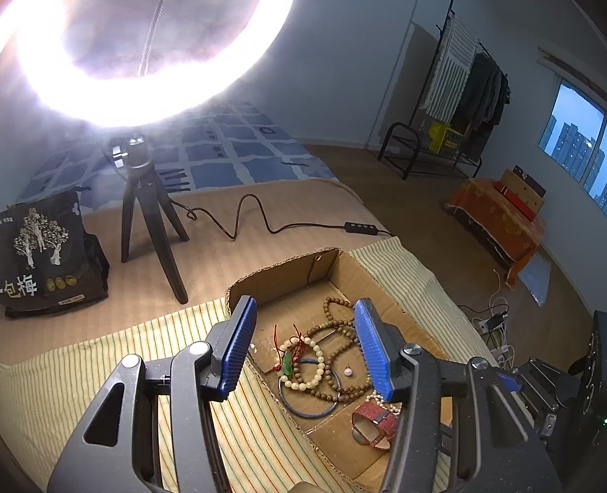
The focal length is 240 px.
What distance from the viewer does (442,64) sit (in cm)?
116.8

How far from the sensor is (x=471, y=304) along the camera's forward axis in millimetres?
866

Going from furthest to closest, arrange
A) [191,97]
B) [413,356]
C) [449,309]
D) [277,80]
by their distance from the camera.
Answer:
1. [277,80]
2. [449,309]
3. [191,97]
4. [413,356]

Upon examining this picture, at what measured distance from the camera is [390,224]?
1171 millimetres

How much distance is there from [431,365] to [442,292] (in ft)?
1.351

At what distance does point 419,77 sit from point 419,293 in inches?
88.02

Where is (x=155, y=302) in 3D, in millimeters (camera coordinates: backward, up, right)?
(-267, -74, -194)

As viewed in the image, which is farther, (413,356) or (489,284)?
(489,284)

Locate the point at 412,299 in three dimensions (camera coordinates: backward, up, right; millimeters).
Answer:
(-360, -87, 178)

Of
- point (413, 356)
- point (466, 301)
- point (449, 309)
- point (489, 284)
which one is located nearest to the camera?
point (413, 356)

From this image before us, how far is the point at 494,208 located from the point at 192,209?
5.267ft

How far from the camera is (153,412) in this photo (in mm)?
57

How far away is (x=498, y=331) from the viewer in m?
0.751

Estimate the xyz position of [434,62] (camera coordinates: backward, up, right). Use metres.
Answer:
(-1.155, 1.330, 0.950)

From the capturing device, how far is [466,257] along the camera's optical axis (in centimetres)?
112.3

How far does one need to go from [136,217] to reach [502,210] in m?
1.718

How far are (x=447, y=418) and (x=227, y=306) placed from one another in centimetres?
26.8

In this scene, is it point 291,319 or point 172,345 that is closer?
point 172,345

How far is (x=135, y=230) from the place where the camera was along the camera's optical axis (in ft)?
1.114

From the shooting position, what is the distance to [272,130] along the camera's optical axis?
0.894 metres

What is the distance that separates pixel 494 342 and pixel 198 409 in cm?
110.9

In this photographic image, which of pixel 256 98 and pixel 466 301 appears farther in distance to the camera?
pixel 256 98

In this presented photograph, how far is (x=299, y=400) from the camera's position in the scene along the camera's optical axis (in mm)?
220
